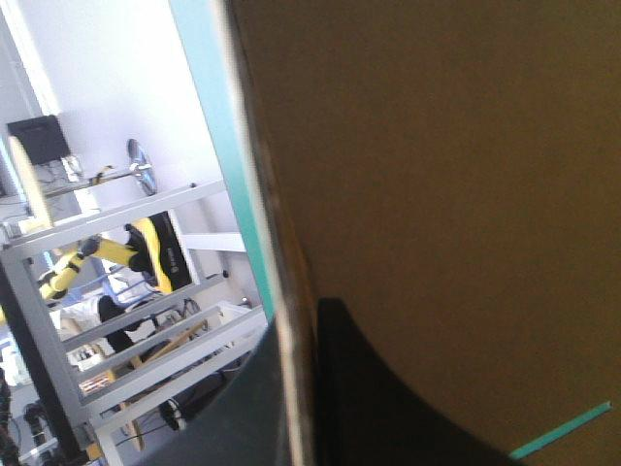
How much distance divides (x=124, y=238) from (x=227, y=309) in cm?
125.6

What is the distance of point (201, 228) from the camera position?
103.08 inches

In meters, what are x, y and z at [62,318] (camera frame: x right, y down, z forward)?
(-1.601, 0.722, 3.181)

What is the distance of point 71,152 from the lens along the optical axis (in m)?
4.812

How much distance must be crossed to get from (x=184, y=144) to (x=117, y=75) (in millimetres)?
893

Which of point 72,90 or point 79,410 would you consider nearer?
point 79,410

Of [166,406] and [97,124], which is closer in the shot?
[166,406]

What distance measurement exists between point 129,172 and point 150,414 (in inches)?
71.61

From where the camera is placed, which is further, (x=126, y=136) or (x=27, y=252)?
(x=126, y=136)

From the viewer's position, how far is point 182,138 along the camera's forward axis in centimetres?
261.3

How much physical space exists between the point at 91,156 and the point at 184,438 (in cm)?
470.1

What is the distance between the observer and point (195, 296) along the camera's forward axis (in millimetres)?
2993

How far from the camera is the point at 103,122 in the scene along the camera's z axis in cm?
369.8

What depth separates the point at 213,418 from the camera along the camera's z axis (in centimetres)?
7.0

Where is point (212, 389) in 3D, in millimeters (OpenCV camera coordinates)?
(-404, 782, 2086)

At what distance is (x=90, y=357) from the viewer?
9.601 ft

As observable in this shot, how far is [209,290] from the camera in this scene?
2.851 m
